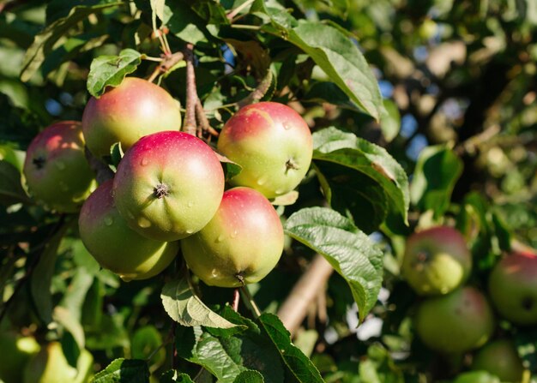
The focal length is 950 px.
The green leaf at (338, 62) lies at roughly 0.697m from the camera.
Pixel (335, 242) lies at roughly 0.672m from the camera.
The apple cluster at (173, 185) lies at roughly 0.573m from the camera.
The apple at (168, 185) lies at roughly 0.572m from the camera.
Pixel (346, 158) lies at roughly 0.706m from the camera.
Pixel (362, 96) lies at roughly 0.690m from the camera.
